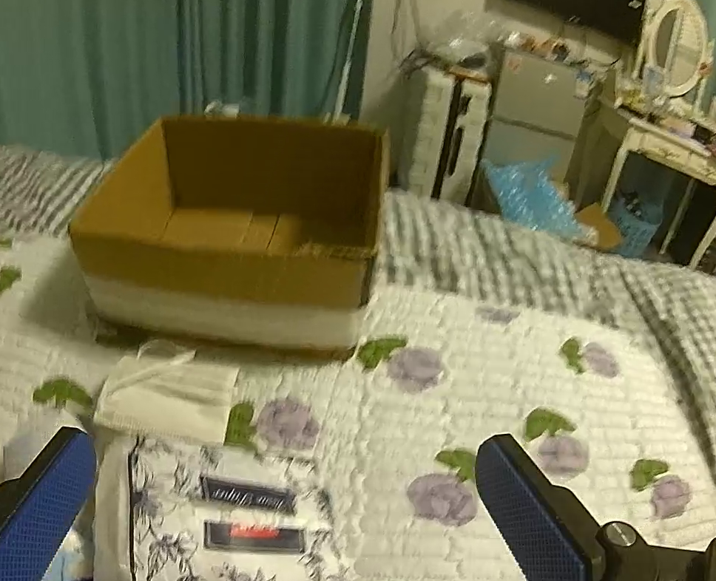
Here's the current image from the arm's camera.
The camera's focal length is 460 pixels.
> Give the depth of the floral-printed tissue pack @ x=223, y=526 relative to the camera. I need it in m.
0.17
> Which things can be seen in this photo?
A cardboard box, a white face mask, a floral-printed pack, a quilt, checked fabric, curtains, a small fridge and a dressing table with a mirror.
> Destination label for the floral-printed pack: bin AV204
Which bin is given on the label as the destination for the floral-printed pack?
The label gives bin AV204.
> How far does the folded white face mask @ x=167, y=397 lie from the point of view of this shot? I need it in m.
0.27
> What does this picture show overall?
A gripper's view of a bed with a floral quilt, holding a cardboard box, a white face mask and a floral-printed pack, with furniture in the room behind.
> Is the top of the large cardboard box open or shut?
Open
